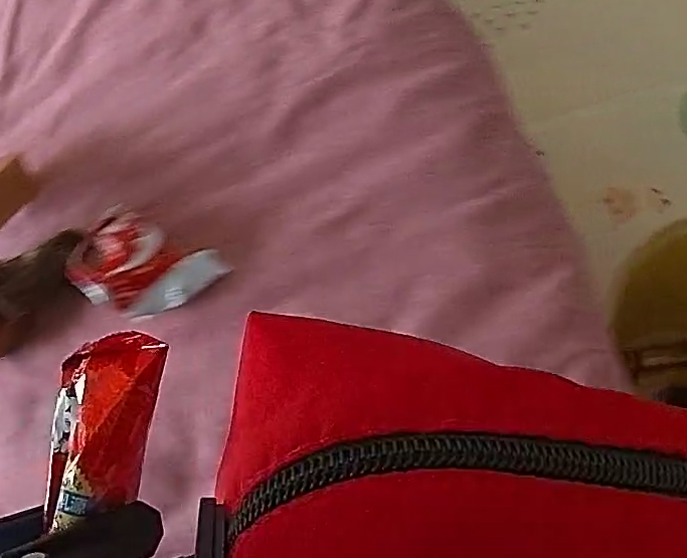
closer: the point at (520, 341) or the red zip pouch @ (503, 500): the red zip pouch @ (503, 500)
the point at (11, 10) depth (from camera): 55 cm
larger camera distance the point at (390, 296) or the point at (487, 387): the point at (390, 296)
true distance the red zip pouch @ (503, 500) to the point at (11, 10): 68 cm
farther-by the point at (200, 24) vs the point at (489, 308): 14 cm
